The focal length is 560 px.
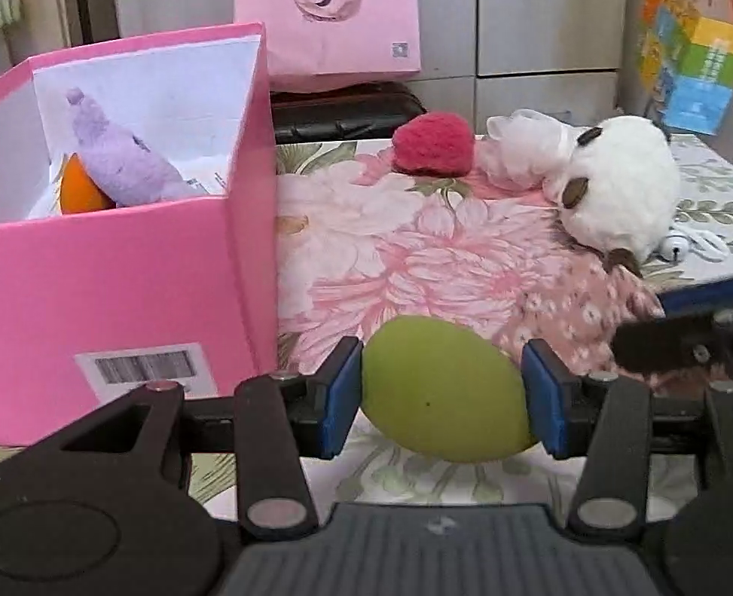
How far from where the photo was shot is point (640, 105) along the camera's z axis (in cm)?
105.6

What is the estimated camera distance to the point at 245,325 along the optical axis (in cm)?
18.9

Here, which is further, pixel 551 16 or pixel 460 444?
pixel 551 16

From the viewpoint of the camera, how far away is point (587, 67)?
3.582 feet

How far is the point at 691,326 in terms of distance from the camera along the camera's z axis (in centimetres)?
13.5

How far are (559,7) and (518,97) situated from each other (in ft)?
0.716

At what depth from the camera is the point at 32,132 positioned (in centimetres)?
38.2

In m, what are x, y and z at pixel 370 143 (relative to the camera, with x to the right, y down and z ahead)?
(0.002, -0.128, 0.456)

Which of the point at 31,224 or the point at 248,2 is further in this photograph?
the point at 248,2

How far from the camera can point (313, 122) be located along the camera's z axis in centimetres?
88.2

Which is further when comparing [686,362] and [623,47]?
[623,47]

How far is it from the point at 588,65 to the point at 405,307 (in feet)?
3.465

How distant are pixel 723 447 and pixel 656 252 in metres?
0.270

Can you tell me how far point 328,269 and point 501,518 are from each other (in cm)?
26.3

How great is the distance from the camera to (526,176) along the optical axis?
0.359m

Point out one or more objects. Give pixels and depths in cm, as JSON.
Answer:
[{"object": "flowered bed cover", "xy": [401, 244], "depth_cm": 33.7}, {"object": "purple plush", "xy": [118, 158], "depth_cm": 30.1}, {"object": "green ball", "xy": [444, 387], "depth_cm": 14.6}, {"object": "pink box", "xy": [55, 274], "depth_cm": 16.5}]

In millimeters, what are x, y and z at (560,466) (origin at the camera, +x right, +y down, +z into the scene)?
(74, 68, 205)

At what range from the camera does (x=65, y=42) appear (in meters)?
1.008
